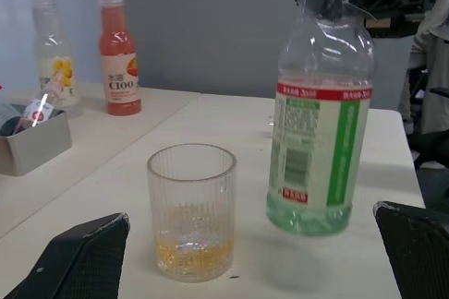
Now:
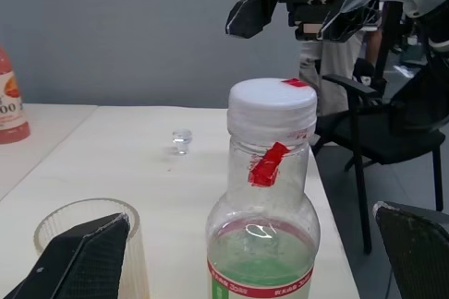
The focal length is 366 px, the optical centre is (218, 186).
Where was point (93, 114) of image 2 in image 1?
[196, 99]
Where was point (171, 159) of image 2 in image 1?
[264, 141]
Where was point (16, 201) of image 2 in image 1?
[125, 159]
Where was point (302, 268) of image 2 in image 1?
hidden
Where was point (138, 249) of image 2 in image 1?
[230, 189]
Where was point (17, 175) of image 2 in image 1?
[128, 140]
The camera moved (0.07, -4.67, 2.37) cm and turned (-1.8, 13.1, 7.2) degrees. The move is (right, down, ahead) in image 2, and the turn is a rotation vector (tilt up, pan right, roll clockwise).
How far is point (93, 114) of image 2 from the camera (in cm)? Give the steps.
Match in image 1: (196, 99)
Lens distortion: small
Corrected for the turn = (196, 99) rotated by (1.8, -13.1, -7.2) degrees = (97, 92)
Parallax in y = 92 − 114 = -22 px
Pixels from centre = 92 − 186 = -94 px
Depth = (focal length × move down − pixels from centre × move ahead) / parallax = (366 × (-4.67) − (-94) × 2.37) / (-22) = (-1709.22 − (-222.78)) / (-22) = -1486.44 / (-22) = 67.6 cm
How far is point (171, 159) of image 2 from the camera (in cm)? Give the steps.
Match in image 1: (264, 141)
Lens distortion: small
Corrected for the turn = (264, 141) rotated by (1.8, -13.1, -7.2) degrees = (173, 129)
Parallax in y = 129 − 159 = -30 px
Pixels from centre = 129 − 186 = -57 px
Depth = (focal length × move down − pixels from centre × move ahead) / parallax = (366 × (-4.67) − (-57) × 2.37) / (-30) = (-1709.22 − (-135.09)) / (-30) = -1574.13 / (-30) = 52.5 cm
